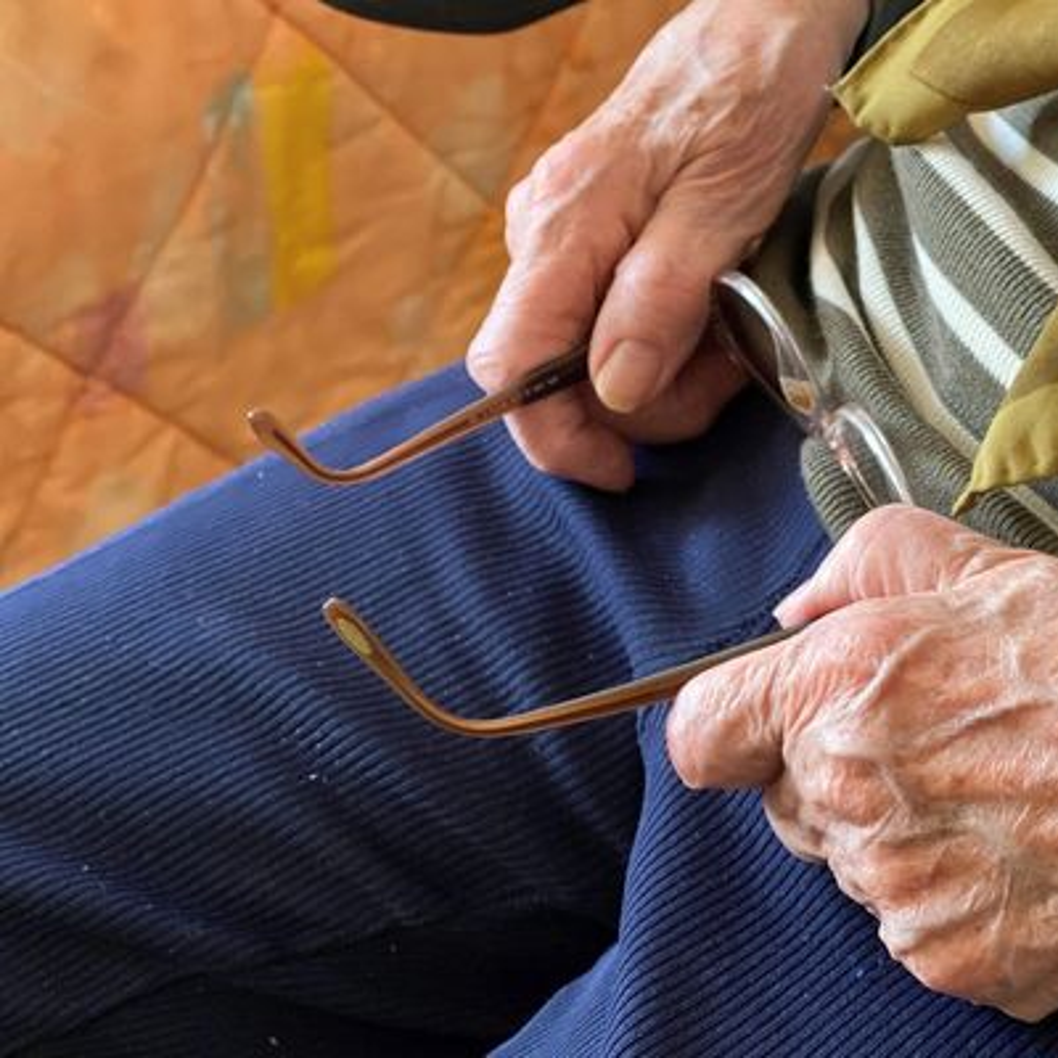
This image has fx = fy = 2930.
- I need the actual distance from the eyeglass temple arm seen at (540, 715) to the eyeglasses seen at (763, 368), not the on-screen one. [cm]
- approx 13.5 centimeters
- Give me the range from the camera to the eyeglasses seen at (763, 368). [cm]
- The eyeglasses seen at (763, 368) sits about 69.6 centimeters away.
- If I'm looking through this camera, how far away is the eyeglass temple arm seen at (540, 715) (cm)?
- It's about 59.3 centimeters away.
